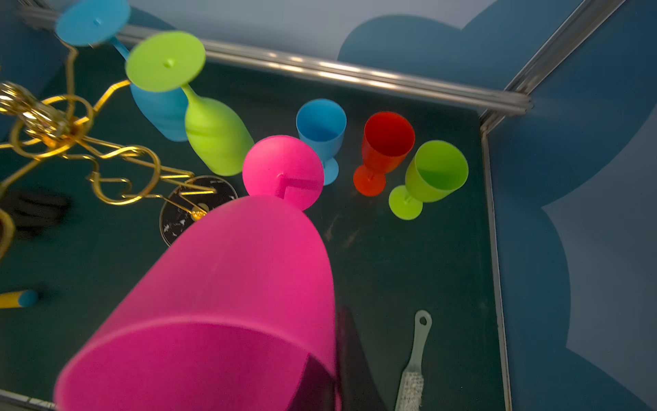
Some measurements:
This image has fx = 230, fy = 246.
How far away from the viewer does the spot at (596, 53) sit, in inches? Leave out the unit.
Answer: 15.0
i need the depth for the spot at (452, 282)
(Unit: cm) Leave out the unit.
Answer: 45.1
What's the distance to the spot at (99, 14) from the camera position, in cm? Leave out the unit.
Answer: 25.7
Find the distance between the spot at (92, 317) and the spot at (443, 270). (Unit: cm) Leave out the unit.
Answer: 65.8
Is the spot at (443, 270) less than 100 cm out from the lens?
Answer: yes
